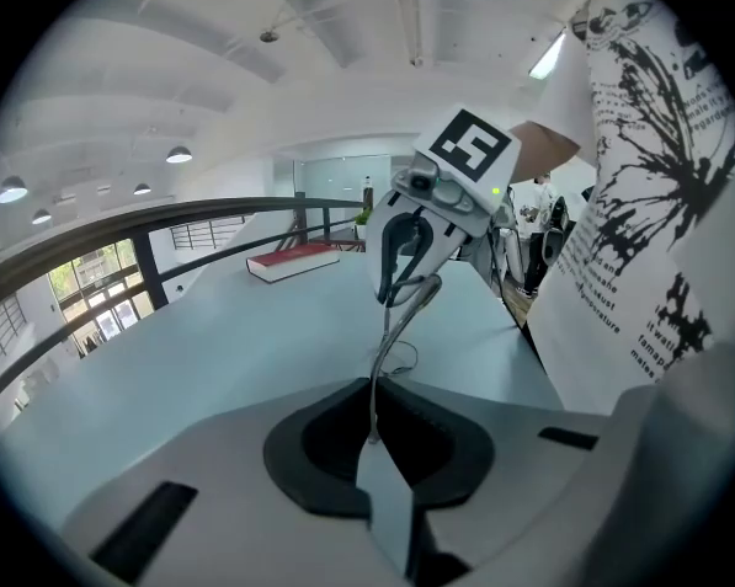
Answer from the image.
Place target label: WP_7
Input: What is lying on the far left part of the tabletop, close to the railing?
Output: A red book
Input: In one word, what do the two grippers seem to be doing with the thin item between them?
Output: Holding
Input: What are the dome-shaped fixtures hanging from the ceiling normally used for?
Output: They are used to light up the room.
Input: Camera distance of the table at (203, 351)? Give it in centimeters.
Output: 24.7cm
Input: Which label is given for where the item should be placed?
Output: The item should be placed at WP_7.
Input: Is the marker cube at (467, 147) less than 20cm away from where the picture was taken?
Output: yes
